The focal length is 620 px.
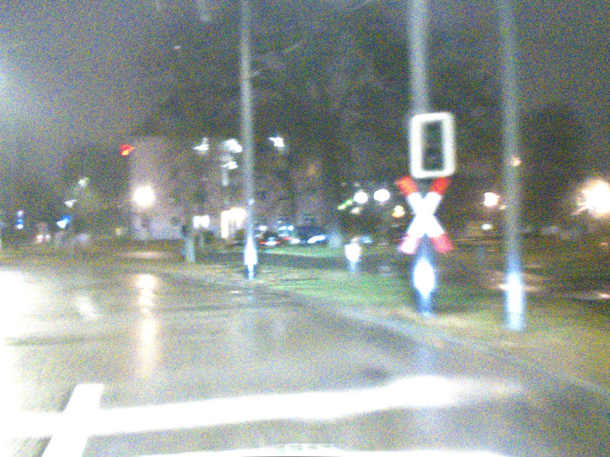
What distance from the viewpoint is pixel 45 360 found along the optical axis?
23.4 feet

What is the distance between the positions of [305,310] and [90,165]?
937 inches

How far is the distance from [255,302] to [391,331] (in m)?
4.15

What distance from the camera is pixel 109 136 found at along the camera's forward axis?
2540cm

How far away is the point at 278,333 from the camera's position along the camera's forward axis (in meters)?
9.06

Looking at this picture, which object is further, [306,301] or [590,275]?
[590,275]

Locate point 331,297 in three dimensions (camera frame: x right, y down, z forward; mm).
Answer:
(561, 1400, 13189)

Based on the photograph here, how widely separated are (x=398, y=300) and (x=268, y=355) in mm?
5720

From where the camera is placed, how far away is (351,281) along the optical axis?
676 inches

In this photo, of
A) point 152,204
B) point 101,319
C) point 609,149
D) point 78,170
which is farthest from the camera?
point 152,204

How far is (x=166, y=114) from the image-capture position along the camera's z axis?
73.5ft

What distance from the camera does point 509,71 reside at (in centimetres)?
876

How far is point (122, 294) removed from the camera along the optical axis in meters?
14.4

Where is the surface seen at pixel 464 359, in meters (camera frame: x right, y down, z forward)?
(1.84, 1.45, 7.18)

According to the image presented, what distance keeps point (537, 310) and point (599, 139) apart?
500 cm

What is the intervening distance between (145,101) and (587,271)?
619 inches

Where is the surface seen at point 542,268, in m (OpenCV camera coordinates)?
(7.81, 1.26, 20.48)

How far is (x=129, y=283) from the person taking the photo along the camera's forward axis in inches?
715

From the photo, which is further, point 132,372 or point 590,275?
point 590,275

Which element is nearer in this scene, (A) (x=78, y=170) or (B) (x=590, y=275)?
(B) (x=590, y=275)

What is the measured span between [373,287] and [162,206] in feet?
199

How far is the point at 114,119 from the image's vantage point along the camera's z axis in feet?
83.8

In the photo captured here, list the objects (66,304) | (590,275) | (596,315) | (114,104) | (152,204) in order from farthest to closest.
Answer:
(152,204) → (114,104) → (590,275) → (66,304) → (596,315)
